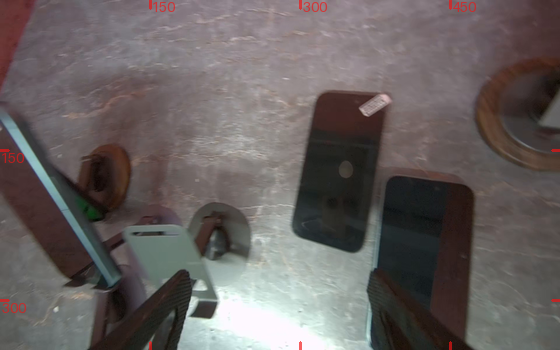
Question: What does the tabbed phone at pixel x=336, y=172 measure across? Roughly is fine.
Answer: ~0.07 m

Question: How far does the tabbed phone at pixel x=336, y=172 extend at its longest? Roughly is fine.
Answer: ~0.15 m

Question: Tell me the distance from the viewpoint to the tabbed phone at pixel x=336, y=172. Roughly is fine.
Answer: ~0.20 m

